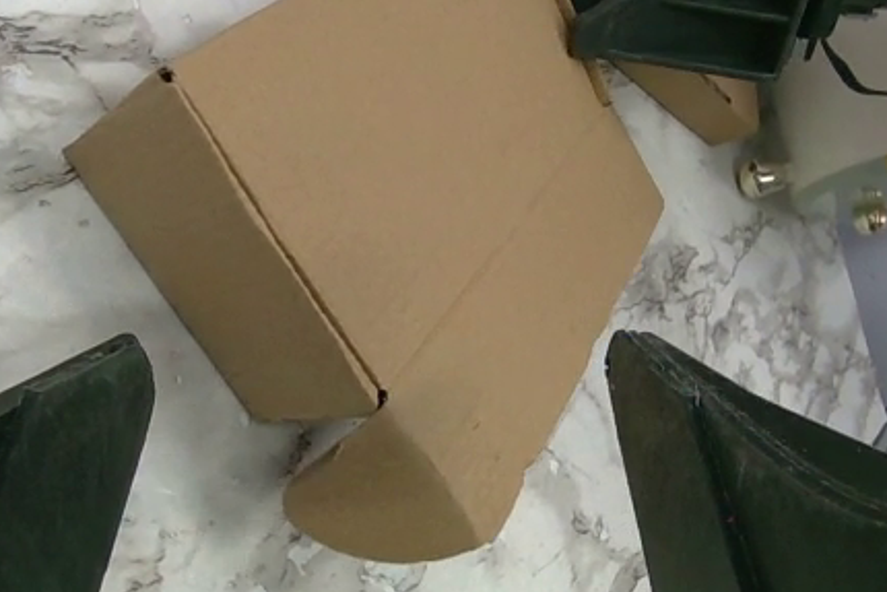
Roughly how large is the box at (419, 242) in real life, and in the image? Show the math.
Actual span: about 14.2 cm
Edges: (277, 3), (541, 448)
Span in the image = sqrt((541 - 277)^2 + (448 - 3)^2) = 517 px
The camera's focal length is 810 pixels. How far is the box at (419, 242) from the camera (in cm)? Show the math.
Depth = focal length * actual span / span in the image = 810 * 14.2 / 517 = 22.2 cm
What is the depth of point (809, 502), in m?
0.076
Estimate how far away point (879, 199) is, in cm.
52.6
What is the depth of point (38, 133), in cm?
20.2
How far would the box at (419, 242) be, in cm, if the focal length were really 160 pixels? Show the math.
Depth = focal length * actual span / span in the image = 160 * 14.2 / 517 = 4.4 cm
